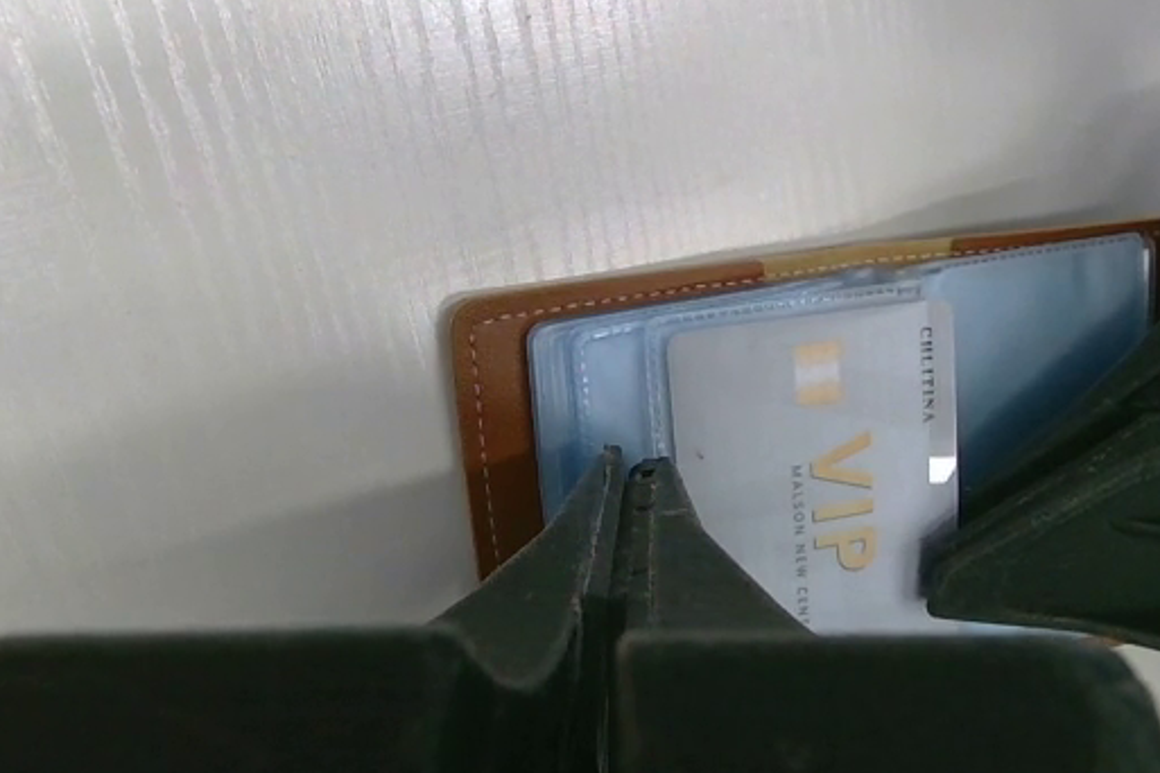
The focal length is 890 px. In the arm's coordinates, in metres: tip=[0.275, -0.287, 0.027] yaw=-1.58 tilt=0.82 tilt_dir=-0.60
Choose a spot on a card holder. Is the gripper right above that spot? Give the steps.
Card holder: pixel (496, 355)
Where the gripper would land: (607, 456)
Offset right in the picture ≈ -0.020 m
Offset up in the picture ≈ 0.021 m
Picture right, in the arm's axes = (cos(yaw), sin(yaw)) = (cos(-1.58), sin(-1.58)) = (-0.009, -1.000)
Picture up, in the arm's axes = (-sin(yaw), cos(yaw)) = (1.000, -0.009)
Move = offset right * picture right + offset up * picture up = -0.020 * (-0.009, -1.000) + 0.021 * (1.000, -0.009) = (0.021, 0.020) m
New position = tip + move = (0.275, -0.287) + (0.021, 0.020) = (0.296, -0.267) m
Distance to move = sqrt(0.021^2 + 0.020^2) = 0.029 m
Lined up (within 0.02 m)? 0.029 >= 0.02, so no
